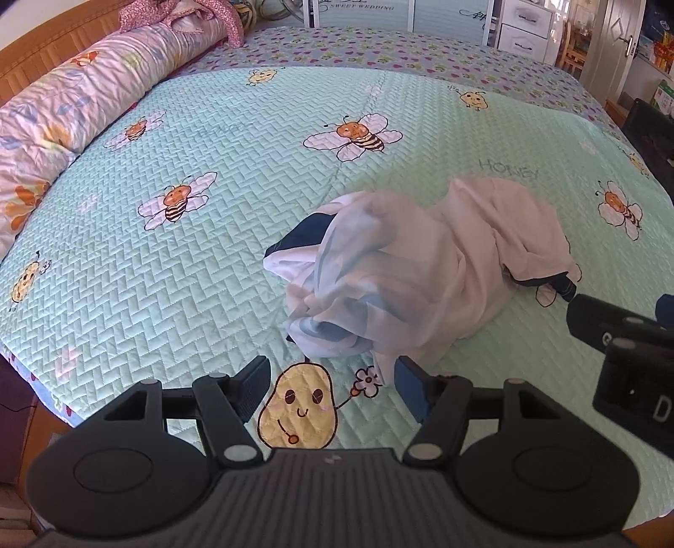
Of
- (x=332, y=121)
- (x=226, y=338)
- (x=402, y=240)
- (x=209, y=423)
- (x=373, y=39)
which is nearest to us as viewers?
(x=209, y=423)

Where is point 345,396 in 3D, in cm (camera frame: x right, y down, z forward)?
(1.3, 10.9, 29.2)

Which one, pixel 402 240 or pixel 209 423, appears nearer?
pixel 209 423

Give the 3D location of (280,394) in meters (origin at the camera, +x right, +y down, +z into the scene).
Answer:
(-0.050, 0.109, 0.294)

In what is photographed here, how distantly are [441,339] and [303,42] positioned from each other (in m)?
1.260

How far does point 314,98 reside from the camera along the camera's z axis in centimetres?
63.7

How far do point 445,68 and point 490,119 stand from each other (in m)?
0.378

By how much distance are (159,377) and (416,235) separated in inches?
12.26

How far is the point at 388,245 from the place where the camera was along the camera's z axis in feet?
0.876

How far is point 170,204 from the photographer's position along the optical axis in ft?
1.524

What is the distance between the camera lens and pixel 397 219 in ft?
0.972

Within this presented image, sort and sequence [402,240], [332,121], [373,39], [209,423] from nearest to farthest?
[209,423] → [402,240] → [332,121] → [373,39]

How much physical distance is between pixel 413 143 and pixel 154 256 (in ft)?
1.565

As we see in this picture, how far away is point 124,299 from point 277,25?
2.432 m

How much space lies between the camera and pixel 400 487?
0.050 m

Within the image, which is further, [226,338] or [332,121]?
[332,121]

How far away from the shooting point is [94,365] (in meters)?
0.307

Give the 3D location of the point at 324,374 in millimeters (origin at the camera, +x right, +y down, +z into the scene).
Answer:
(-7, 89, 305)

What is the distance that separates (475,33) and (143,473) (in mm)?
2609

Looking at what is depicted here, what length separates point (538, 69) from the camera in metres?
0.907

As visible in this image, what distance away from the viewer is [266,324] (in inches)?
13.24

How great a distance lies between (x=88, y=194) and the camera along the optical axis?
505 mm

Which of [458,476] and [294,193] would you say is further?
[294,193]
